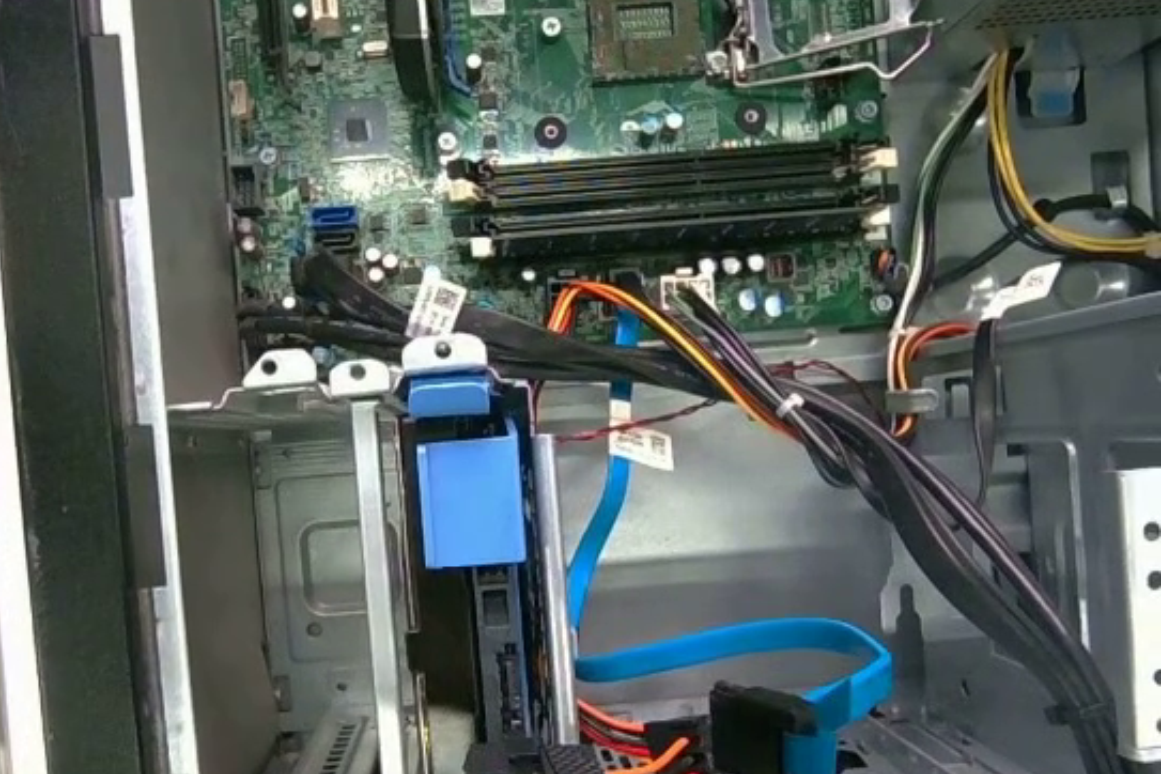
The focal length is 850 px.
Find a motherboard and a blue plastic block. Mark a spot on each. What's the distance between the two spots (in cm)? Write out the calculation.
Motherboard: at (507, 116), depth: about 31.7 cm
Blue plastic block: at (469, 477), depth: about 17.6 cm
Gap across the image: about 13.3 cm
Depth gap = 31.7 - 17.6 = 14.1 cm
Total distance = sqrt(gap across the image^2 + depth gap^2) = sqrt(13.3^2 + 14.1^2) = 19.4 cm
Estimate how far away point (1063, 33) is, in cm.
29.4
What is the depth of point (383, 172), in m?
0.316
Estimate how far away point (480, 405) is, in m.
0.174
